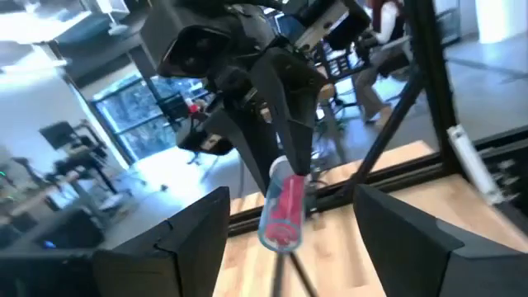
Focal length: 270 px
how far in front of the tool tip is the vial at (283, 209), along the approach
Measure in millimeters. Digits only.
21
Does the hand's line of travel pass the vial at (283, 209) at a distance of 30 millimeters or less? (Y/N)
Y
